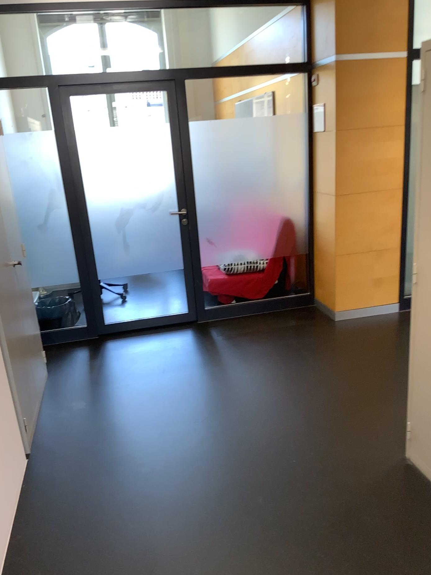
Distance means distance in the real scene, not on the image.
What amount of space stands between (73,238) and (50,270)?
0.34 meters

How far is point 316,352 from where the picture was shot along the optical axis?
374 cm

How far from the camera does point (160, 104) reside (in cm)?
402

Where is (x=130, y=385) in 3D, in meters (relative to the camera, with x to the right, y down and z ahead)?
(-0.59, 0.68, 3.44)

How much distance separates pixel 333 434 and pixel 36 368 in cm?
190

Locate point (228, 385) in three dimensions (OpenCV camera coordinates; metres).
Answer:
(0.09, 0.66, 3.34)

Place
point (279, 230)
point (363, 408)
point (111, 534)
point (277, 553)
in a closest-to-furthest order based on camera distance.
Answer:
point (277, 553) → point (111, 534) → point (363, 408) → point (279, 230)

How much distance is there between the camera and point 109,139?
401 centimetres

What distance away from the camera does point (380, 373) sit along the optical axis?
337cm

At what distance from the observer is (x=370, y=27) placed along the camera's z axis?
3.71 m

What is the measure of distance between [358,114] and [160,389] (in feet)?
8.53

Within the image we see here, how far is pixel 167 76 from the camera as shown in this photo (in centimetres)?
393

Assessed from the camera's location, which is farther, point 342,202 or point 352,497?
point 342,202

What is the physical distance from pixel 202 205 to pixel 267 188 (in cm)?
61

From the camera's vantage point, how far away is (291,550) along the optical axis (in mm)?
1974

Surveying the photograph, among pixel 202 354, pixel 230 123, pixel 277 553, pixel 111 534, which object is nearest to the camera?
pixel 277 553

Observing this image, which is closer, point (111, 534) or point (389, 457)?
point (111, 534)

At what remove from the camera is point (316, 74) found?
4031mm

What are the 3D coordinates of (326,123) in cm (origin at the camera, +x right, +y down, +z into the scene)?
(86, -127, 384)

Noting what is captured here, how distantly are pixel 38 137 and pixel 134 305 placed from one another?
1.62m

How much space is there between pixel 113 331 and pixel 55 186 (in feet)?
4.30

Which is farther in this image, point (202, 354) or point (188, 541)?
point (202, 354)

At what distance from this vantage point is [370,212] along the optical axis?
413cm
